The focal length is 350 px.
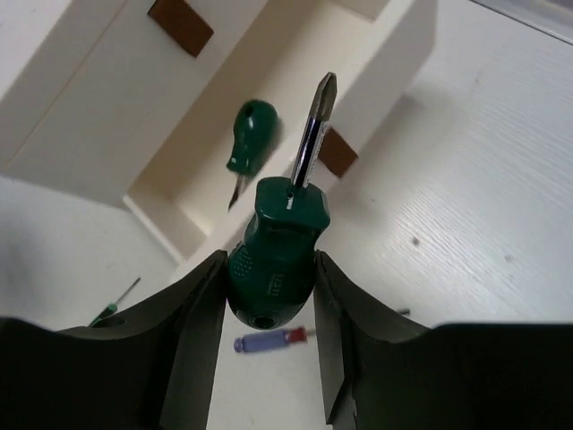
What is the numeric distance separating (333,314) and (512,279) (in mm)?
265

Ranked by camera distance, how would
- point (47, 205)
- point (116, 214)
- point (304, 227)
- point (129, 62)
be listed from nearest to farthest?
1. point (304, 227)
2. point (129, 62)
3. point (116, 214)
4. point (47, 205)

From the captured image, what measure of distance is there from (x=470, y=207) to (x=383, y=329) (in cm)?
27.7

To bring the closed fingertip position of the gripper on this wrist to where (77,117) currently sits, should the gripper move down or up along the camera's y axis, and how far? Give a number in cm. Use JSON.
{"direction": "up", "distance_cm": 7.6}

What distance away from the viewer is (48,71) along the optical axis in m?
0.176

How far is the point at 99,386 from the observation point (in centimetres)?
4.9

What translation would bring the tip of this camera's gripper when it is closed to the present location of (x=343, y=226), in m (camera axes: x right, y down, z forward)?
(0.062, -0.011, 0.197)

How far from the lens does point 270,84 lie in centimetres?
31.4

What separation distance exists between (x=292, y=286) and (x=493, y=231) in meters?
0.244

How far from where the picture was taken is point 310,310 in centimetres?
34.1

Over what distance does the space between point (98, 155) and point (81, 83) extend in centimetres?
4.9

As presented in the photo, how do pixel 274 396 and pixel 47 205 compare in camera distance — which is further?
pixel 47 205

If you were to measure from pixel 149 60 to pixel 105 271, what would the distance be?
1.086 ft

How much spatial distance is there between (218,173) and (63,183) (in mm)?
128

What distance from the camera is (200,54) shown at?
228 millimetres

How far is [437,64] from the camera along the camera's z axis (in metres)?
0.344

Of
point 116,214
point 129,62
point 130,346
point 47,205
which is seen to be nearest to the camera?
point 130,346

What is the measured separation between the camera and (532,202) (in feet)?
0.949

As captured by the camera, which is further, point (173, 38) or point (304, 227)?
point (173, 38)

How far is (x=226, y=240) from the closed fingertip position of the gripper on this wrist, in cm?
7.8

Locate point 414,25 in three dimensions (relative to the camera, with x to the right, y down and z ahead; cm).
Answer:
(8.2, -12.5, 22.3)

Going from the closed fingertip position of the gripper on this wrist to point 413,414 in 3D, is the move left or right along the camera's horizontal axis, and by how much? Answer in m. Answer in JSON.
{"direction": "right", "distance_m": 0.021}

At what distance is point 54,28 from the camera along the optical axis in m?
0.167

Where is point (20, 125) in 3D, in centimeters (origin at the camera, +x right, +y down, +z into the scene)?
(-14.1, -5.0, 18.3)

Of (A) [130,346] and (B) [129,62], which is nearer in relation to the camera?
(A) [130,346]

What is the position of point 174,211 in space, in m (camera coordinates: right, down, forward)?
(-0.097, -0.007, 0.302)

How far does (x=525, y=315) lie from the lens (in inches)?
10.83
